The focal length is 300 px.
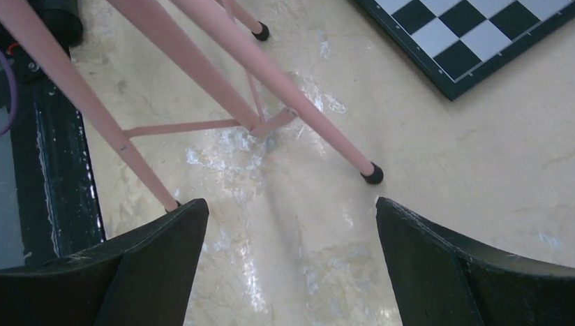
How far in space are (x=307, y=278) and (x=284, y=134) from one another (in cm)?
16.3

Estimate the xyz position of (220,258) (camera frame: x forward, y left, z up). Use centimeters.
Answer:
(34.2, 7.6, -10.8)

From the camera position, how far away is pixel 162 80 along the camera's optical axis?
1.368 ft

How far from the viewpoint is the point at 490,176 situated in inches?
11.82

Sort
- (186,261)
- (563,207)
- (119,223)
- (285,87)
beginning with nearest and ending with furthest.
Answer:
(186,261) < (285,87) < (563,207) < (119,223)

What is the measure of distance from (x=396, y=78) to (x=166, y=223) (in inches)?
12.37

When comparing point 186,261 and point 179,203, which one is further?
point 179,203

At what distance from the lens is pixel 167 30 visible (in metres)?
0.169

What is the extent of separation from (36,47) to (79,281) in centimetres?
14.4

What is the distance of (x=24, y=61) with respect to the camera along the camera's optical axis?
467 millimetres

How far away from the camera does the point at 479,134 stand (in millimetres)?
312

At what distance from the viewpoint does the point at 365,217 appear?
0.318 metres

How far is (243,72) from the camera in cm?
39.2

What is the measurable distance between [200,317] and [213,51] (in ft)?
1.085

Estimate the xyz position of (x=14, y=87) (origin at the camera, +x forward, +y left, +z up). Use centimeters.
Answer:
(44.9, 40.2, 11.1)

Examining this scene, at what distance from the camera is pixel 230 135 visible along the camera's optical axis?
375 millimetres

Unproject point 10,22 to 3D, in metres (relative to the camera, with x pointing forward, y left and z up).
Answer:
(0.139, 0.125, 0.063)

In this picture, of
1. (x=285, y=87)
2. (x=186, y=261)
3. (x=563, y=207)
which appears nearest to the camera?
(x=186, y=261)

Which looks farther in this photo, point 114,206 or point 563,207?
point 114,206

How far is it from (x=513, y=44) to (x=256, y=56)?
29.8cm

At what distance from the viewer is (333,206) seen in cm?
32.7

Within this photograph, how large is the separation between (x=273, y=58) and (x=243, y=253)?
0.241 metres

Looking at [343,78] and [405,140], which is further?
[343,78]
